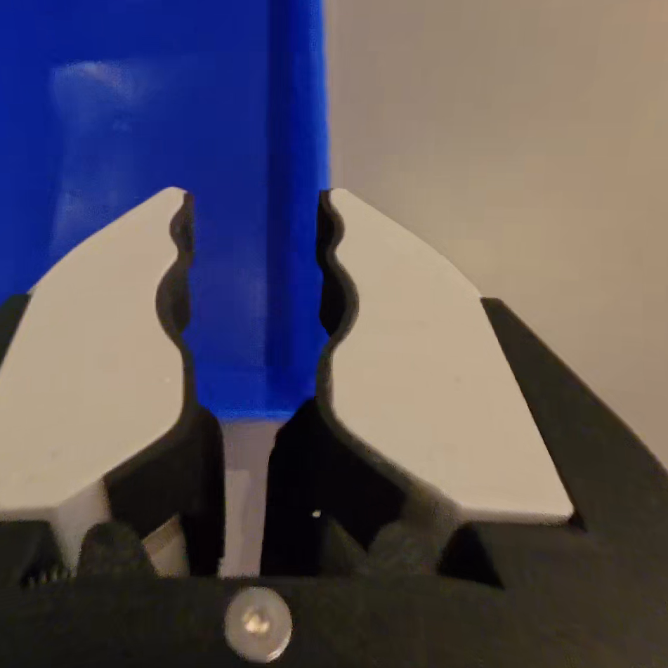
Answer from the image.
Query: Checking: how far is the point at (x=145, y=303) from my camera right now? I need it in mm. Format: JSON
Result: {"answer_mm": 89}
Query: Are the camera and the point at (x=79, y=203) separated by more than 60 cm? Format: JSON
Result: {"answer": false}
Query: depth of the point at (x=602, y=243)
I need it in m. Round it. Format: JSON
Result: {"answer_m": 0.26}
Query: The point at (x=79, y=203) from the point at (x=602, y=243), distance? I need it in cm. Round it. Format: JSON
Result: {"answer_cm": 24}
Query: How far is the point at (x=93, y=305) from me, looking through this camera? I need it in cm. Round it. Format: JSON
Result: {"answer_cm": 9}
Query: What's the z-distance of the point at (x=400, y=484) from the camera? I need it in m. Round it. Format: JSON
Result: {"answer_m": 0.07}
